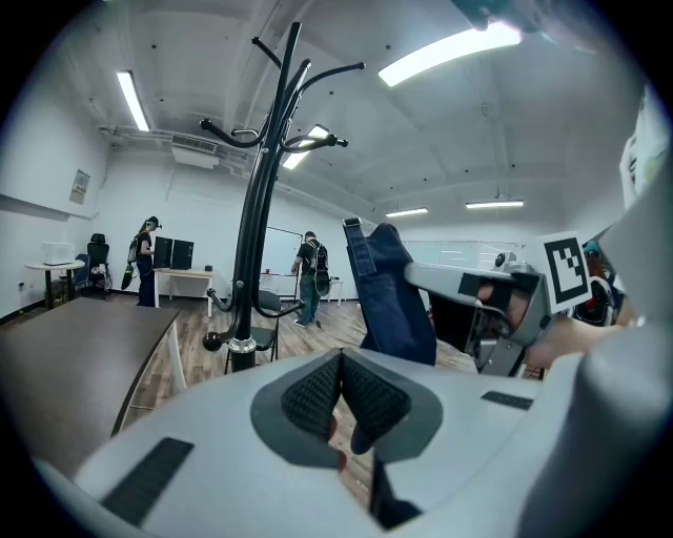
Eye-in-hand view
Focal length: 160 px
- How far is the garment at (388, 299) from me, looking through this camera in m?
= 0.15
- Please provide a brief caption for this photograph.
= Gripper view of a room with a coat rack
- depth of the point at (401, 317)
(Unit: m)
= 0.14
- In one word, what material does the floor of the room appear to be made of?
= Wood
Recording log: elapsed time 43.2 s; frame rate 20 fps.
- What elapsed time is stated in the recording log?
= The recording log states an elapsed time of 43.2 s.
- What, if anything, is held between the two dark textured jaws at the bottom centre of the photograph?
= No object is clearly visible between the two dark textured jaws.
